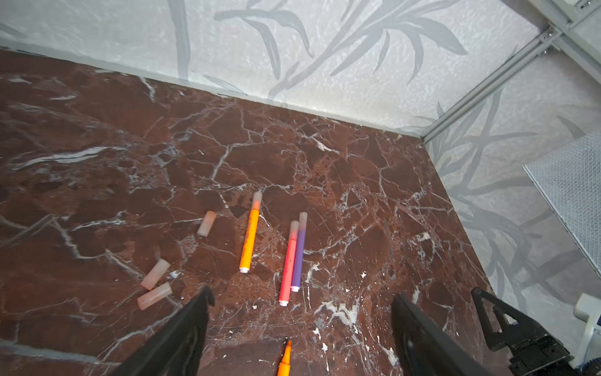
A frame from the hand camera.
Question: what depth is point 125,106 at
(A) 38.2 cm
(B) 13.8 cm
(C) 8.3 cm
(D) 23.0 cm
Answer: (A)

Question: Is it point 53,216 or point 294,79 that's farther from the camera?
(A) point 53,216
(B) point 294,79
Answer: (B)

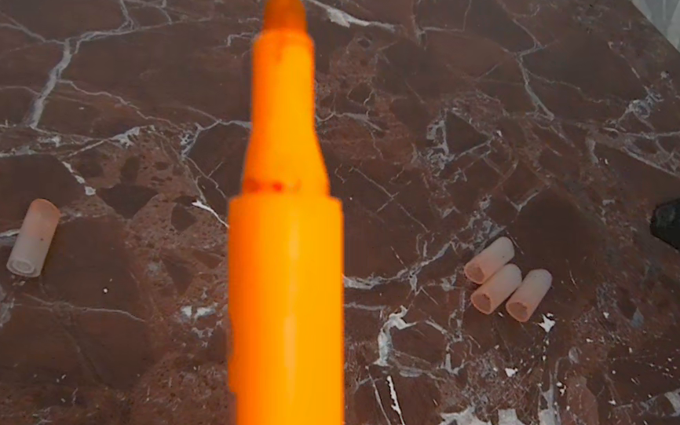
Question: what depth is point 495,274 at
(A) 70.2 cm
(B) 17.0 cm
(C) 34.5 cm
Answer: (C)

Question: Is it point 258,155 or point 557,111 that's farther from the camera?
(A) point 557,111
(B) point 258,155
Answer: (A)

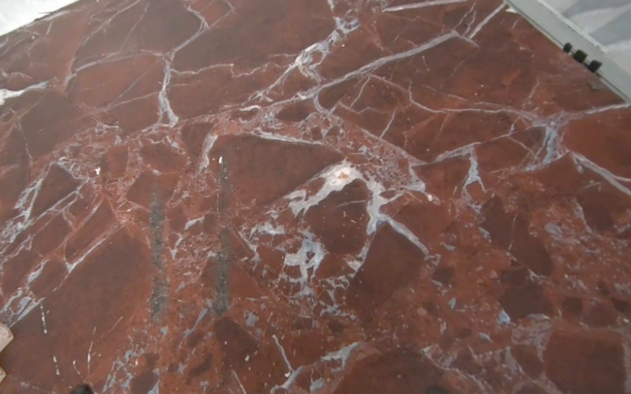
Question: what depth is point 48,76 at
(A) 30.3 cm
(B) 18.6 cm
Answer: (A)

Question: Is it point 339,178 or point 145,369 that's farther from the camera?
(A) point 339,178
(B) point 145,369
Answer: (A)

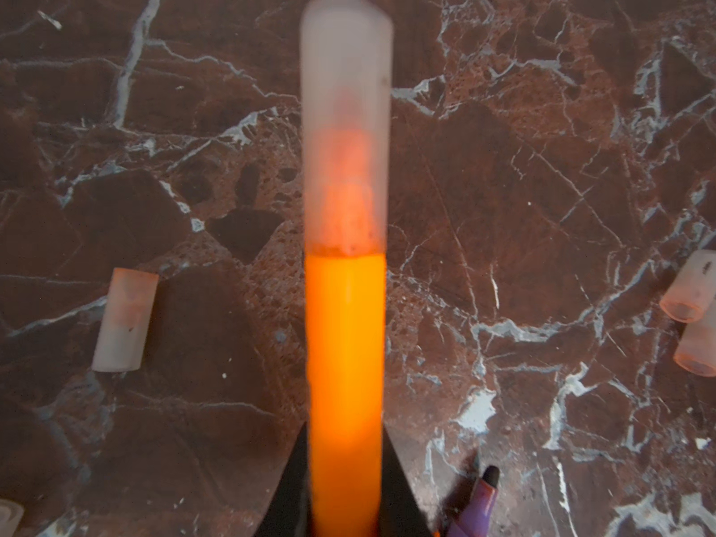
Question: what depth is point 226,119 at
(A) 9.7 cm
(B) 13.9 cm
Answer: (B)

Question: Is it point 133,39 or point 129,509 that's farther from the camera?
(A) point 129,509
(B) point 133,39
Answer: (B)

